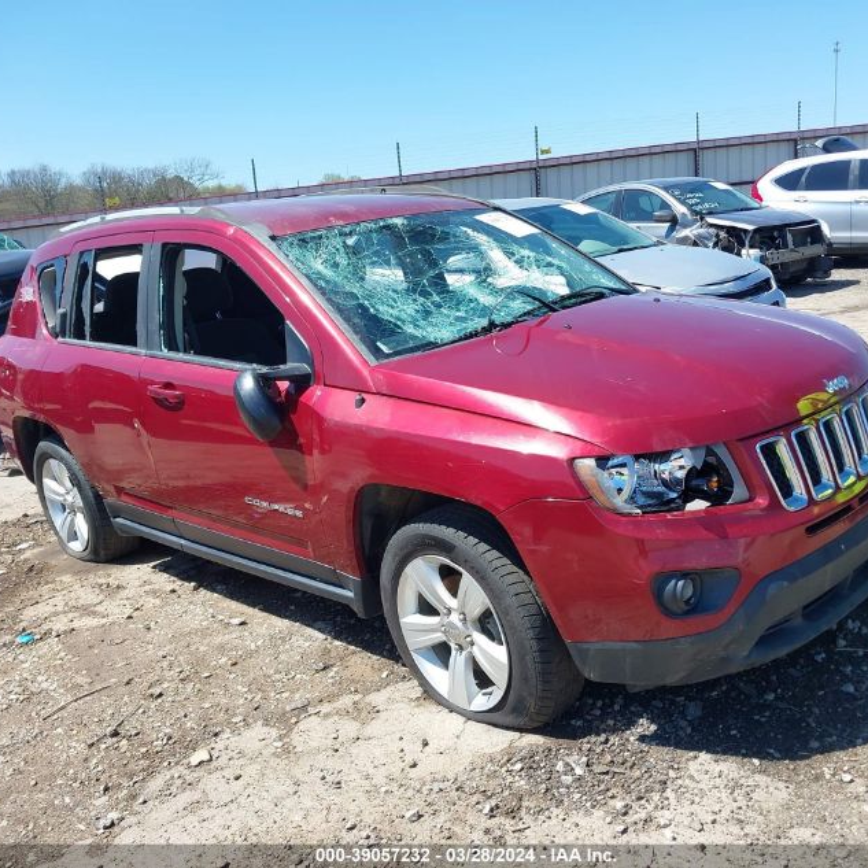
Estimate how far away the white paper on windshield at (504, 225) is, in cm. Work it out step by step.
Endpoints: (475, 218), (541, 232)
Real size ≈ 32.9 cm
Apparent size = √((541 − 475)² + (232 − 218)²) = 67 px
Focal length ≈ 970 px
Distance = focal length × real size / apparent size = 970 × 32.9 / 67 = 476.3 cm
